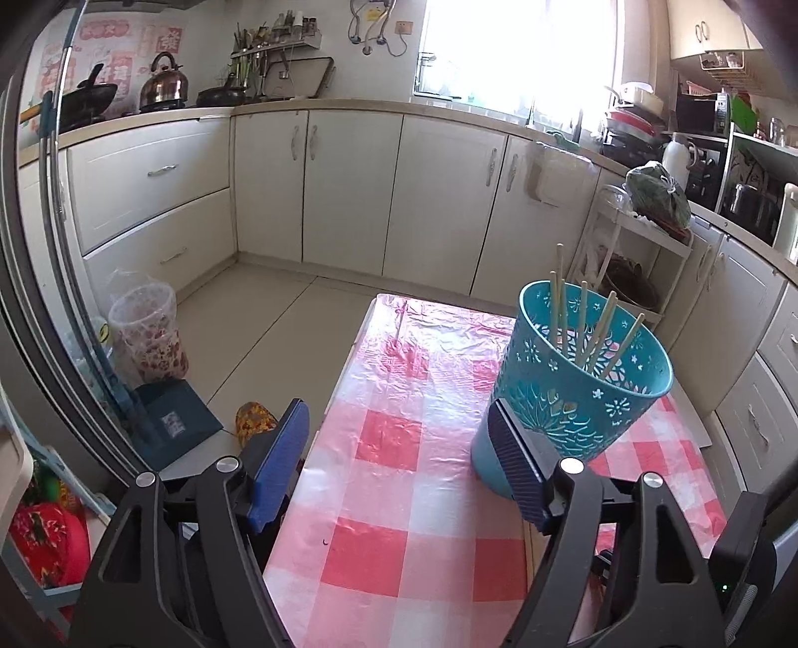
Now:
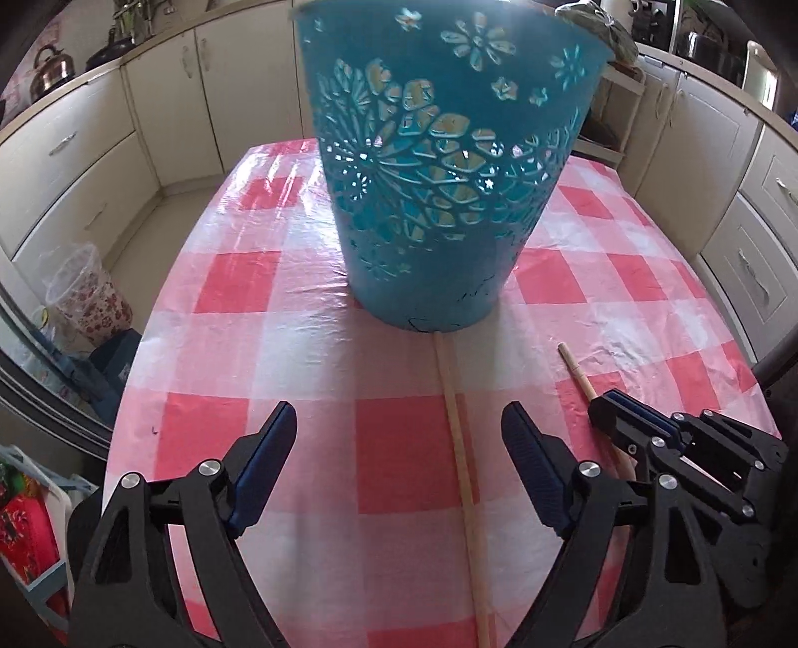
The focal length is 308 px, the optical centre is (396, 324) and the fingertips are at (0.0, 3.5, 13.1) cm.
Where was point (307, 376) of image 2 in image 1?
[447, 525]
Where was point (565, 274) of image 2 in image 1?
[603, 462]
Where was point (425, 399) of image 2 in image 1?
[513, 543]
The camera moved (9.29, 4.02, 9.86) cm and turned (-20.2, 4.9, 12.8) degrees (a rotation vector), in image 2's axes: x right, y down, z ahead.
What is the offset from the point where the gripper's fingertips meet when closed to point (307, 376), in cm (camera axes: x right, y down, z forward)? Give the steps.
In image 1: (447, 525)
Lens distortion: too large to triangulate
Depth by eye ≈ 15.4 cm
Right of the camera ≈ -4.6 cm
Down from the camera ≈ 2.7 cm
From the fingertips = (right, down, depth) - fingertips = (-4.6, 2.7, 15.4) - (0.0, 3.5, 13.1) = (-4.6, -0.8, 2.3) cm
Is that point where the fingertips would close? no
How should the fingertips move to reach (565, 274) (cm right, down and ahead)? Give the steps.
In image 1: (603, 462)
Lens distortion: too large to triangulate
Depth by eye ≈ 21.0 cm
Right of the camera ≈ 13.1 cm
Down from the camera ≈ -3.8 cm
From the fingertips = (right, down, depth) - fingertips = (13.1, -3.8, 21.0) - (0.0, 3.5, 13.1) = (13.1, -7.3, 7.9) cm
Is that point where the fingertips would close? no
